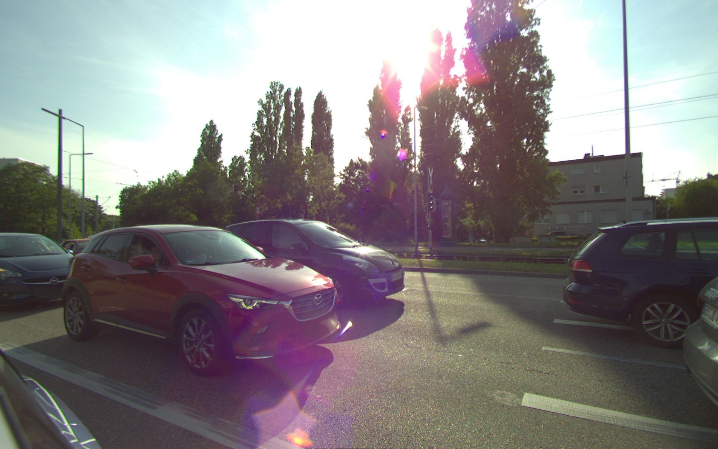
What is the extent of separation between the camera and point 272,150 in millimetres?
75474

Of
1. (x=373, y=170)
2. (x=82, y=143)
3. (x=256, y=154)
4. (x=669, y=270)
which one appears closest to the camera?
(x=669, y=270)

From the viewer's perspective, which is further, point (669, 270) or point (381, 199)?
point (381, 199)

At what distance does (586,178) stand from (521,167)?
27.1m

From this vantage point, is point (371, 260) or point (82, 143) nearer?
point (371, 260)

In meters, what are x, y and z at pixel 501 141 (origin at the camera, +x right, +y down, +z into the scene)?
(14.16, -7.60, 35.73)

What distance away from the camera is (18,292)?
6.82 metres

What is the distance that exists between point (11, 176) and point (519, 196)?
245 feet

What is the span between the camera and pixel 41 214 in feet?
194

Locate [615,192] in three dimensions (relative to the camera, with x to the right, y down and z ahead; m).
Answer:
(37.58, -4.25, 53.45)

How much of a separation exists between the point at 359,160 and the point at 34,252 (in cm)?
5531

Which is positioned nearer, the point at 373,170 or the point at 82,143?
the point at 82,143

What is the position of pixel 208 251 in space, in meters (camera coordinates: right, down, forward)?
(-2.19, 0.41, 5.63)

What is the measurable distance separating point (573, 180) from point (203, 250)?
2469 inches

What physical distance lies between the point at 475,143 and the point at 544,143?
738cm

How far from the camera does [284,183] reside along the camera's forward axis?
3911 centimetres

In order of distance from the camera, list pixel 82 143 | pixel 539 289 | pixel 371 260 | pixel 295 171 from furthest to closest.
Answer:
1. pixel 295 171
2. pixel 82 143
3. pixel 539 289
4. pixel 371 260

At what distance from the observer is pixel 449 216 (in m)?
33.3

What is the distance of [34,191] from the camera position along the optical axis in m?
58.6

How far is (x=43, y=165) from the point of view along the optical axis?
64813mm

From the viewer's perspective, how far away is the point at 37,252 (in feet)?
26.1

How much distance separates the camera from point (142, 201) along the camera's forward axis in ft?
200

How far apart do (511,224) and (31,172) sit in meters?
73.3
